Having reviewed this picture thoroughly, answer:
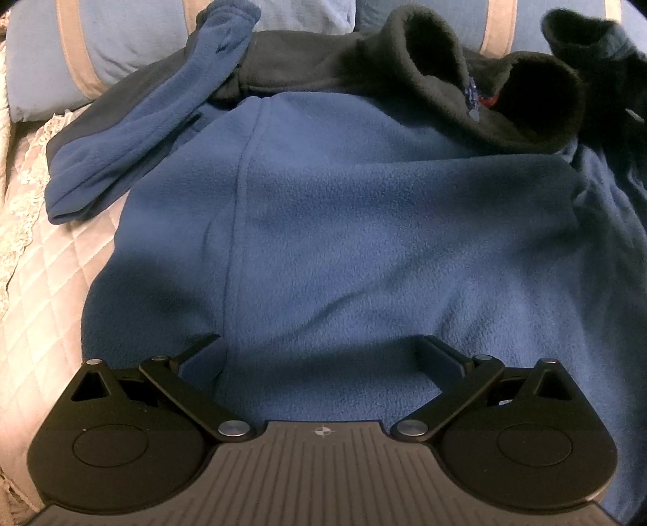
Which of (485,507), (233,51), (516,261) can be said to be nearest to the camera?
(485,507)

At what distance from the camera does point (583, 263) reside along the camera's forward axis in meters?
0.13

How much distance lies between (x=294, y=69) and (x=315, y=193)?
127 millimetres

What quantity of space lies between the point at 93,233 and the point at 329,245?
203mm

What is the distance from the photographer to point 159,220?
0.14 meters

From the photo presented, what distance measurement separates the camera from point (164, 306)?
12.2 cm

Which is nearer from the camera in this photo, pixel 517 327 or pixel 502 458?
pixel 502 458

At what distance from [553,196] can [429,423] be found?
0.511 feet

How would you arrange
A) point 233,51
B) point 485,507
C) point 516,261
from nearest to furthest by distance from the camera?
point 485,507
point 516,261
point 233,51

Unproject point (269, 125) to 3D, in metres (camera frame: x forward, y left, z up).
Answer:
(0.152, 0.030, 0.082)

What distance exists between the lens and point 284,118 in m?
0.16

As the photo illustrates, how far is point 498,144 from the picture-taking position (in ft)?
0.51

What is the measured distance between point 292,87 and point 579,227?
209 mm

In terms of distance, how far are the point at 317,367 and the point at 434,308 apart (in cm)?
5.6

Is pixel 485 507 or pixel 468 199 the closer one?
pixel 485 507

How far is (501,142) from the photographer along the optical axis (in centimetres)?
15.5

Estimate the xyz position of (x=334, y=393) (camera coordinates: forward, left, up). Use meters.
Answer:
(0.114, -0.004, -0.048)

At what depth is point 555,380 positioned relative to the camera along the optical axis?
67 millimetres

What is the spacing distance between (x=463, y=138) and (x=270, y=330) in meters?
0.16

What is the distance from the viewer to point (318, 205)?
13.5cm

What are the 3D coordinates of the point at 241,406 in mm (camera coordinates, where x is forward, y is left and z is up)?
(112, 34, -54)

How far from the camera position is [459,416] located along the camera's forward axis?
64 mm

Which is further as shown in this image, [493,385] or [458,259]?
[458,259]
